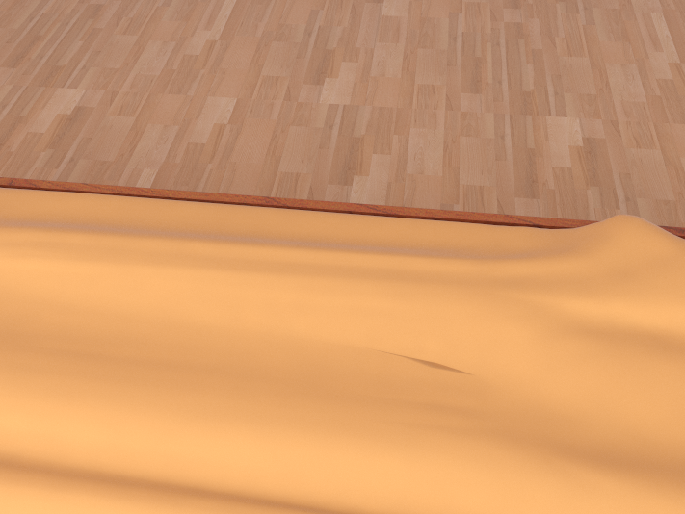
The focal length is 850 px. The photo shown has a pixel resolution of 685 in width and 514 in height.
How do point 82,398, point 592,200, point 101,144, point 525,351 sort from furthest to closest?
point 101,144 → point 592,200 → point 525,351 → point 82,398

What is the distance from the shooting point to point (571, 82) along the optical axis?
6.57ft

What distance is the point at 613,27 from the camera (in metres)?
2.20

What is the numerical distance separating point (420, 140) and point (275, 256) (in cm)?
84

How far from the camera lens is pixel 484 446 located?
855 millimetres

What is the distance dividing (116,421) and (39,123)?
1.20m

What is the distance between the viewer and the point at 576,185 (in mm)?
1717

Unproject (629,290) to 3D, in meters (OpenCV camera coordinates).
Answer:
(0.34, 0.04, 1.03)

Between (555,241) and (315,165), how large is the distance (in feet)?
2.44

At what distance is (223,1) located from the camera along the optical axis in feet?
7.61

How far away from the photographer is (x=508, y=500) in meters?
0.82

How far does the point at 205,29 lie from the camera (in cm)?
220

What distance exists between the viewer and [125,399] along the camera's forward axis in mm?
888

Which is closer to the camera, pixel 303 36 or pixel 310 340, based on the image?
pixel 310 340

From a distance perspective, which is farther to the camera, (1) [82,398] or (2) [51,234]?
(2) [51,234]

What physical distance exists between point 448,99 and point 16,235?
1134 millimetres

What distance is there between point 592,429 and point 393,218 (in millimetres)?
400

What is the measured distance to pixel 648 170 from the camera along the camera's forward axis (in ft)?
5.75

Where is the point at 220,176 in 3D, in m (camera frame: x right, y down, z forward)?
(-0.25, -0.16, 1.73)

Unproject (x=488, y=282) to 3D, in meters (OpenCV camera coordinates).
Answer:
(0.17, 0.03, 1.04)

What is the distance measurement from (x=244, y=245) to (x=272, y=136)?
2.63ft

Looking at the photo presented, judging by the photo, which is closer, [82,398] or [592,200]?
[82,398]

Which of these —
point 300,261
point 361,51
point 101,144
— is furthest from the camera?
point 361,51
